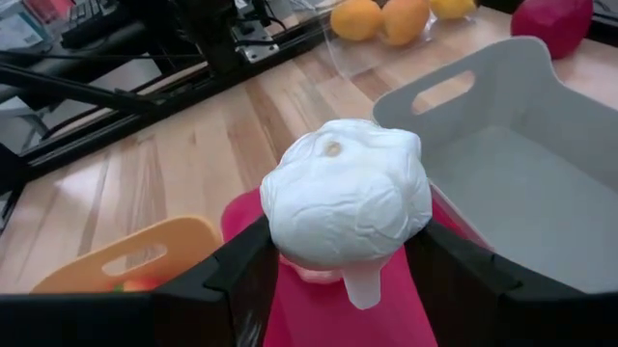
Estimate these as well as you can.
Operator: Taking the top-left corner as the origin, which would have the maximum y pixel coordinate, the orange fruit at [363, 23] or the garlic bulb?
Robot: the garlic bulb
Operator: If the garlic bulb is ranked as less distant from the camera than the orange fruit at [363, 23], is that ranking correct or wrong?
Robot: correct
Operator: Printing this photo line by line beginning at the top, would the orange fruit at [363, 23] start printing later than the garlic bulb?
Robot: no
